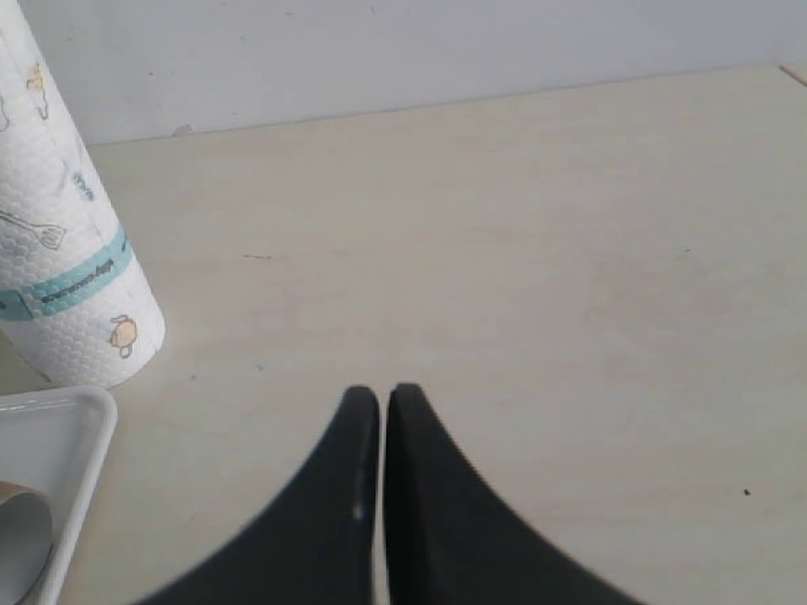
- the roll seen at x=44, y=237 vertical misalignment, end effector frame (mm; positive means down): 36
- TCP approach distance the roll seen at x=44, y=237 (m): 0.218
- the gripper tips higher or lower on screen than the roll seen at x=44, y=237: lower
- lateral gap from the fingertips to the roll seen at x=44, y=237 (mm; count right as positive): -170
